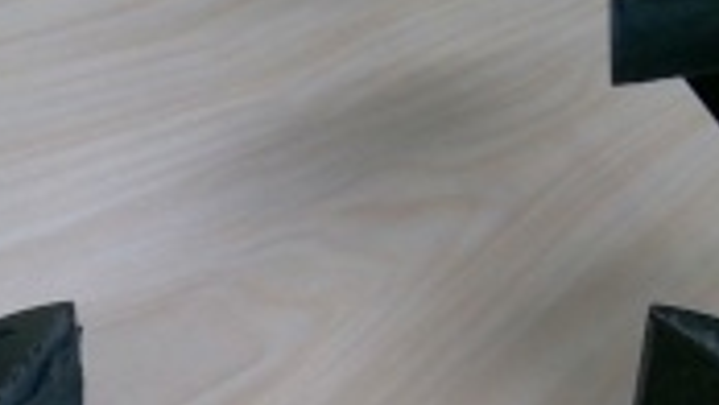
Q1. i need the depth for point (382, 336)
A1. It's about 11.5 inches away.

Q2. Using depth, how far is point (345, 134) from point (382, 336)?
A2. Looks like 3.2 inches.

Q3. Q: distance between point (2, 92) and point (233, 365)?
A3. About 4.1 inches, straight-line.

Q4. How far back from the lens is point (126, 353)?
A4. I'd estimate 9.3 inches.

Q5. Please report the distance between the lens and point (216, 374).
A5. Approximately 9.8 inches.

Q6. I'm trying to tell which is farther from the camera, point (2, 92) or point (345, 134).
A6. I'd go with point (345, 134).

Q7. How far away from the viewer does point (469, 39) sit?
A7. Roughly 16.1 inches from the viewpoint.

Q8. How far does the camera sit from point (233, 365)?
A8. Somewhere near 10.0 inches.

